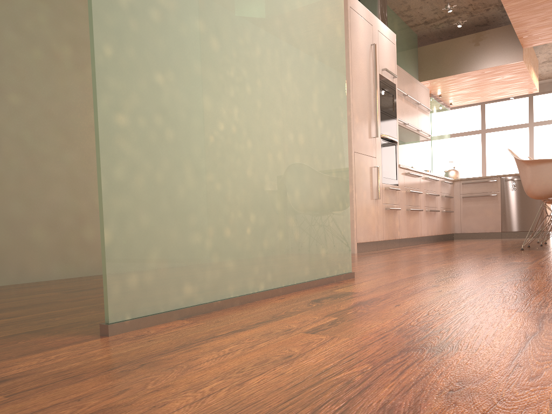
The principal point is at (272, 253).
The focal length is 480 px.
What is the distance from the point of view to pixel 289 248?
1.74 metres

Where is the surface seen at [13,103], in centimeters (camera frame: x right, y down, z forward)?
(-135, -78, 248)

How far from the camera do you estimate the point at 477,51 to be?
24.3ft

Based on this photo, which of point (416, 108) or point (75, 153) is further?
point (416, 108)

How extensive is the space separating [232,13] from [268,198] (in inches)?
23.1

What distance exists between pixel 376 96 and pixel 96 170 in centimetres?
282

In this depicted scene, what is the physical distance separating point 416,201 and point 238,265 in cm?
456

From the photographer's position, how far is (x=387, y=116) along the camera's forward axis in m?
4.88

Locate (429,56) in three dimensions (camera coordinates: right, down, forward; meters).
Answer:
(2.59, -3.24, 7.84)

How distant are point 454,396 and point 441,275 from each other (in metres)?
1.59

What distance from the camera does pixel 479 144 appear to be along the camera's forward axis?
1156 centimetres

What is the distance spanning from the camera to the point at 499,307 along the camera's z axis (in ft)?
4.20

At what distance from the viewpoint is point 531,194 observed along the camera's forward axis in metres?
3.91

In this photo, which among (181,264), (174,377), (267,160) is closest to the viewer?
(174,377)

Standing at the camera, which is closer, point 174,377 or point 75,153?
point 174,377

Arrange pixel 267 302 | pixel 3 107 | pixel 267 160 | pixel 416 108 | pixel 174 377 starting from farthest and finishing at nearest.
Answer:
pixel 416 108 > pixel 3 107 > pixel 267 160 > pixel 267 302 > pixel 174 377

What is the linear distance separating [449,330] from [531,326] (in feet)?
0.60

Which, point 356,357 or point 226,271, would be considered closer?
point 356,357

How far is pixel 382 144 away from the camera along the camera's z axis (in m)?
4.76

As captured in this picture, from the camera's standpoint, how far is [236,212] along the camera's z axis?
149 cm

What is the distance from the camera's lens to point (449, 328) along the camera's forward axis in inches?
41.1

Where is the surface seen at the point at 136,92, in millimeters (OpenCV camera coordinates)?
(-334, -396, 1171)

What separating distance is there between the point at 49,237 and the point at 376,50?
356cm
